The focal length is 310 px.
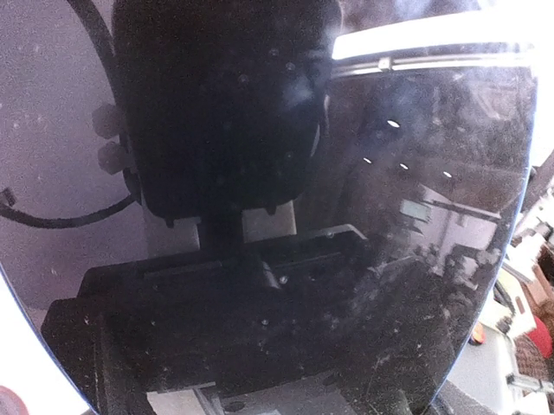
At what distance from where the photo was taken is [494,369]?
538 millimetres

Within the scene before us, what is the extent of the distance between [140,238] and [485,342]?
838 mm

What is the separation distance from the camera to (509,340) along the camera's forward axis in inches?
23.69

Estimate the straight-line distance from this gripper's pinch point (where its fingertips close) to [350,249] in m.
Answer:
0.056

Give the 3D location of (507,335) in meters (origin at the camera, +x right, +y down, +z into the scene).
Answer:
(0.608, 0.336, 0.600)

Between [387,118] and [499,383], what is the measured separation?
31.80 inches

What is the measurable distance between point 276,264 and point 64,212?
0.042 meters

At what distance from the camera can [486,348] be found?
1.908 ft

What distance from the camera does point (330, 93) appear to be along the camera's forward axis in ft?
0.166

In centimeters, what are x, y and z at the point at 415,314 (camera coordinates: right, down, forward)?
(3.3, 2.6, 6.6)

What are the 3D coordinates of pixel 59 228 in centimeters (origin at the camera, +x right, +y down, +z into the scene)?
(-4.2, 0.4, 4.8)

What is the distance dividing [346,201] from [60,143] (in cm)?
5.4

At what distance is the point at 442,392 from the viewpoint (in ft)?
0.239

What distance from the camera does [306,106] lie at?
51mm

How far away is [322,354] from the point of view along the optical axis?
67 mm

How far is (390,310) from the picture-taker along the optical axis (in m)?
0.065

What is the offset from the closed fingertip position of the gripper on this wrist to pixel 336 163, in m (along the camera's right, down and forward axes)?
(0.009, -0.059, -0.040)

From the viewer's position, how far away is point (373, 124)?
0.052 metres

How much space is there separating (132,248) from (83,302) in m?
0.018

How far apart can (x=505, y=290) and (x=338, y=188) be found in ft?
2.795
